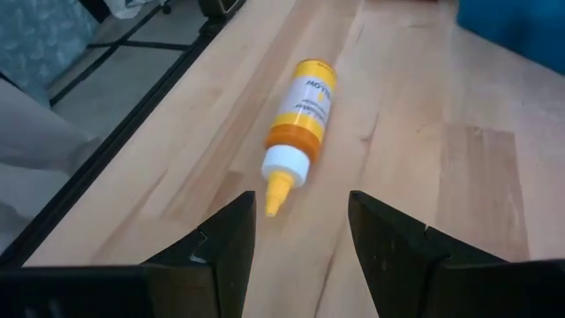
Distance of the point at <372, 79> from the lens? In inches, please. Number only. 9.5
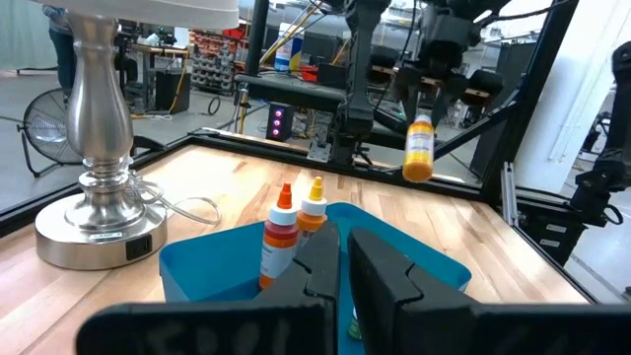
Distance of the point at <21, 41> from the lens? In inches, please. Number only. 143.3
